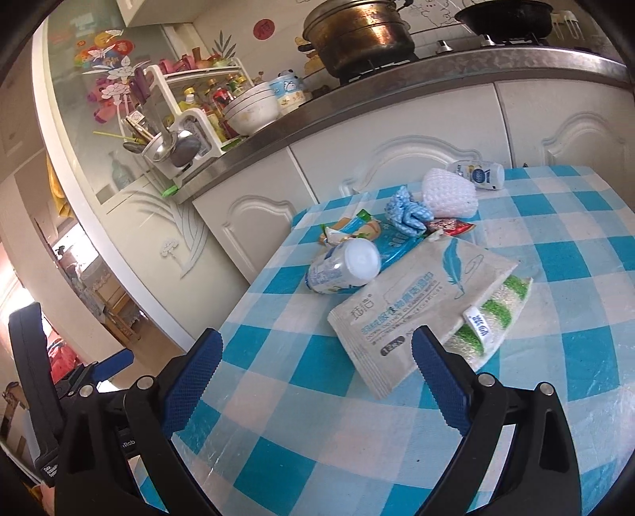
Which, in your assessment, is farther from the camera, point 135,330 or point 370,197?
point 135,330

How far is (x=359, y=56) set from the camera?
0.394 m

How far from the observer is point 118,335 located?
1.824 metres

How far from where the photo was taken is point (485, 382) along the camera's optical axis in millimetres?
63

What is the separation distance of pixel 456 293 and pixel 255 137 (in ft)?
1.494

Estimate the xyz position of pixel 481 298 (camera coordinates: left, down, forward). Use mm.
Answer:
(-109, 24, 137)

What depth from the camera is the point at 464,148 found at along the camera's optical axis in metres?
0.331

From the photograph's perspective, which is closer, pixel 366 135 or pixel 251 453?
pixel 251 453

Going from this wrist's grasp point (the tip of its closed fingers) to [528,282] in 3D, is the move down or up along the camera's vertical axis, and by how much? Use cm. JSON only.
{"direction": "up", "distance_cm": 2.1}

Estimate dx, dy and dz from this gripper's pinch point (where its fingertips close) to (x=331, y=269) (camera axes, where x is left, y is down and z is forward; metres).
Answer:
(-0.009, -0.031, 0.074)

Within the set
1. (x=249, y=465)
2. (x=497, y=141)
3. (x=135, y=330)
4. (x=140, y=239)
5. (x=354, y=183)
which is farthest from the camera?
(x=135, y=330)

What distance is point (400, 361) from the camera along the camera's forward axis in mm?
141

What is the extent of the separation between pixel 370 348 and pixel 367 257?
2.89 inches

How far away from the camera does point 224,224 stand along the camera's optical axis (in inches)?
26.66

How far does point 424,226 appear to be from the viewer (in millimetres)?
232

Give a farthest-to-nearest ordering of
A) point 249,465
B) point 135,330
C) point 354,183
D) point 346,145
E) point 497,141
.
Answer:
point 135,330, point 354,183, point 346,145, point 497,141, point 249,465

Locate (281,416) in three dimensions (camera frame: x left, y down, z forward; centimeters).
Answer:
(3.1, 12.6, 17.1)

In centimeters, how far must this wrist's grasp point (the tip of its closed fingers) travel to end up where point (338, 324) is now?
7.5

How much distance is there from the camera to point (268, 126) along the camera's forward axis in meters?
0.411

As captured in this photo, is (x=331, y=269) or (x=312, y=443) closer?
(x=312, y=443)

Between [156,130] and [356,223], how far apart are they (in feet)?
1.845

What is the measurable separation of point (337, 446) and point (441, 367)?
11.0 cm

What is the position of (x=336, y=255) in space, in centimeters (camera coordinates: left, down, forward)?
(-1.4, -0.6, 19.9)

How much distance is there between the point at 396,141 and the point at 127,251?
29.01 inches

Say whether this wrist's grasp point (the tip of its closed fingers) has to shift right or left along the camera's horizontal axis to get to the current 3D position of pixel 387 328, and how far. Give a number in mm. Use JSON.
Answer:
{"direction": "right", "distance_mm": 48}

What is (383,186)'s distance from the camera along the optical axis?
439mm

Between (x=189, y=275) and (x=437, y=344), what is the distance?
80.3 cm
